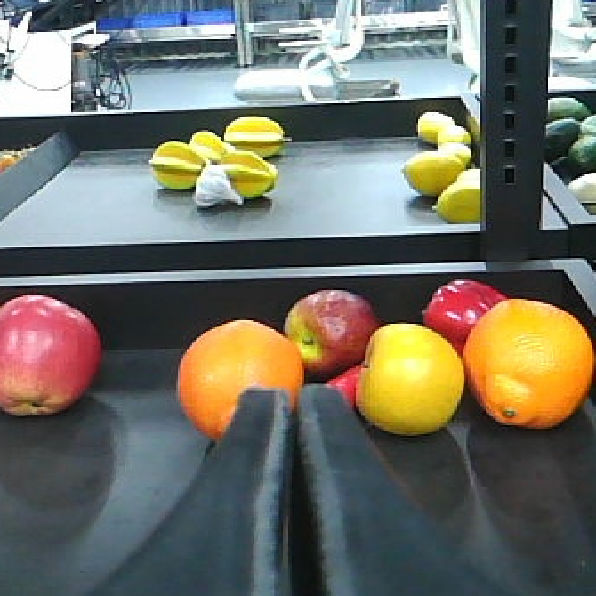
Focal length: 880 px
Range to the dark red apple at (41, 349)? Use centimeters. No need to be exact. It's roughly 69 cm from the lens.
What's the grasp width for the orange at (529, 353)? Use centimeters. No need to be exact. Around 9 cm, I'd say.
